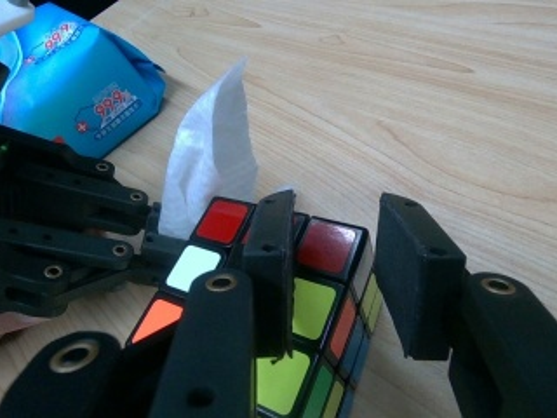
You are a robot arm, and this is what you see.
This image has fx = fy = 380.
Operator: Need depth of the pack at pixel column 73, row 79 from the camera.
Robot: It's roughly 23 centimeters from the lens.
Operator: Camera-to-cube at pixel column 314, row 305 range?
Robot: Maybe 9 centimeters.
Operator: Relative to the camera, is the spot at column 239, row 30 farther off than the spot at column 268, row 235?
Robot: yes
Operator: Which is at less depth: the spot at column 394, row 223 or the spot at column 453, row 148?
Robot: Should be the spot at column 394, row 223.
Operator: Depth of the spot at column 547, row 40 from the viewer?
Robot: Depth: 20 centimeters.
